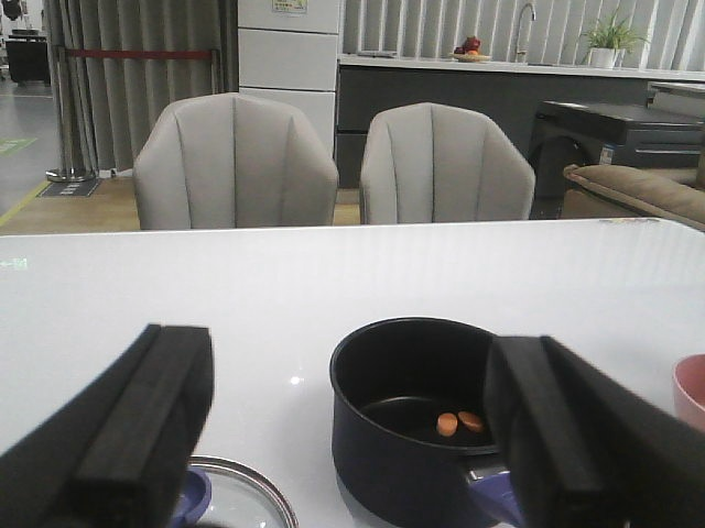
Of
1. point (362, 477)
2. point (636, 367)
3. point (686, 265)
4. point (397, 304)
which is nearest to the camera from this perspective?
point (362, 477)

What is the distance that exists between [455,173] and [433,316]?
84.0 cm

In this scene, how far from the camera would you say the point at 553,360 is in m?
0.095

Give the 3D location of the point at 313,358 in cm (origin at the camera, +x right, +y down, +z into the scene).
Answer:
(-4.3, 12.8, 58.1)

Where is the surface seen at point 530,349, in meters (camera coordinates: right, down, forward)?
(0.032, 0.020, 0.099)

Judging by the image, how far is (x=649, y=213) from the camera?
64.39 inches

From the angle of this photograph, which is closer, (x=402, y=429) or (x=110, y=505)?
(x=110, y=505)

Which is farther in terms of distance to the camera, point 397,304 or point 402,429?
point 397,304

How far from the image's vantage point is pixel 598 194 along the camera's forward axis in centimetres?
181.5

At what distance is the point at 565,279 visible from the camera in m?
0.814

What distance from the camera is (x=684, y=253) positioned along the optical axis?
3.107 ft

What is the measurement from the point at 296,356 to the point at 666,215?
140.5cm

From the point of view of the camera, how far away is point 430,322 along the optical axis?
0.487 metres

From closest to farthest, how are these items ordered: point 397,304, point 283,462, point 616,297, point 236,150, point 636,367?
point 283,462, point 636,367, point 397,304, point 616,297, point 236,150

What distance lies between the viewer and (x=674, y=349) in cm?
64.2

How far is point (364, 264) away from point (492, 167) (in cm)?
74.1

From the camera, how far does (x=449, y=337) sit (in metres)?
0.483

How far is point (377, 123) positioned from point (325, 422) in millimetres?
1045

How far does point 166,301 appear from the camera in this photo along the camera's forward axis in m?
0.683

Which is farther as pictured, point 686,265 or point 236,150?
point 236,150

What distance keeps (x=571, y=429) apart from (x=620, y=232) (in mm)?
1067

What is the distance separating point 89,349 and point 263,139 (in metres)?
0.877

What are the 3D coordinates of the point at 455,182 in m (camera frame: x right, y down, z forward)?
(0.276, -0.156, 1.463)
